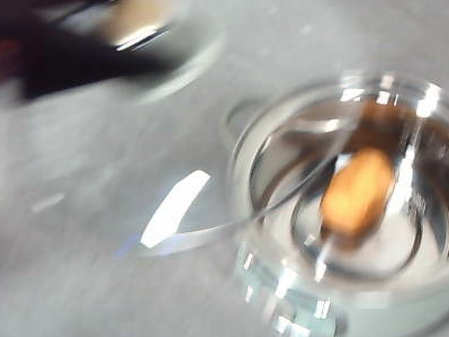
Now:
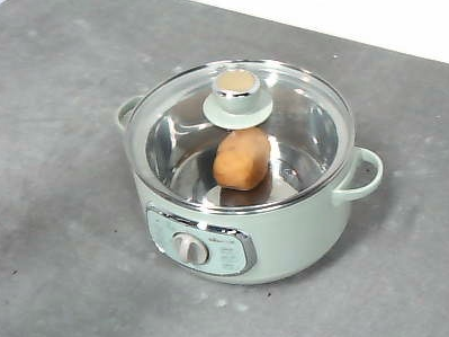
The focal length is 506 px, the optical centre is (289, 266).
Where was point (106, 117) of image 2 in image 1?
[217, 84]
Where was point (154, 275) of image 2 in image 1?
[234, 298]
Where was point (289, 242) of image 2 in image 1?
[389, 323]
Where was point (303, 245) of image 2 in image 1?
[404, 324]
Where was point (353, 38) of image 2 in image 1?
out of view
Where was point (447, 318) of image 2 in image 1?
out of view
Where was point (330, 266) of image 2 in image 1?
[429, 335]
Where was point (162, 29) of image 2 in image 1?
out of view
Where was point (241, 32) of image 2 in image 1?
out of view
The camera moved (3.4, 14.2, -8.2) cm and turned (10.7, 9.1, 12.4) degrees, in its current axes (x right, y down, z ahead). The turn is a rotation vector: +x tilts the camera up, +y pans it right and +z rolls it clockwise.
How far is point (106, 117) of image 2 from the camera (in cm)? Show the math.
Match in image 1: (217, 84)
Lens distortion: small
With the camera's turn undone = (217, 84) rotated by (-10.7, -9.1, -12.4) degrees = (110, 207)
Disparity in y = 207 − 117 = 90 px
Pixels from centre = 207 − 266 = -59 px
Depth = (focal length × move down − pixels from centre × move ahead) / disparity = (506 × 14.2 − (-59) × (-8.2)) / 90 = (7185.2 − 483.8) / 90 = 6701.4 / 90 = 74.5 cm
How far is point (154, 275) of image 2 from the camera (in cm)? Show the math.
Match in image 1: (234, 298)
Lens distortion: small
With the camera's turn undone = (234, 298) rotated by (-10.7, -9.1, -12.4) degrees = (167, 418)
Disparity in y = 418 − 275 = 143 px
Pixels from centre = 418 − 266 = 152 px
Depth = (focal length × move down − pixels from centre × move ahead) / disparity = (506 × 14.2 − 152 × (-8.2)) / 143 = (7185.2 − (-1246.4)) / 143 = 8431.6 / 143 = 59.0 cm
